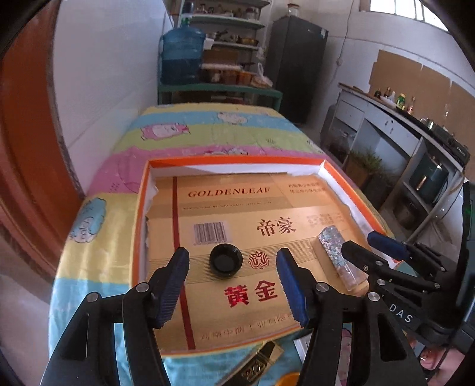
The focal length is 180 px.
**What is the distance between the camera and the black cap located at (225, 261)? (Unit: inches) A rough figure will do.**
around 6 inches

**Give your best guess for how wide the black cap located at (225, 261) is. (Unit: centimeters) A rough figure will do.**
around 3 centimeters

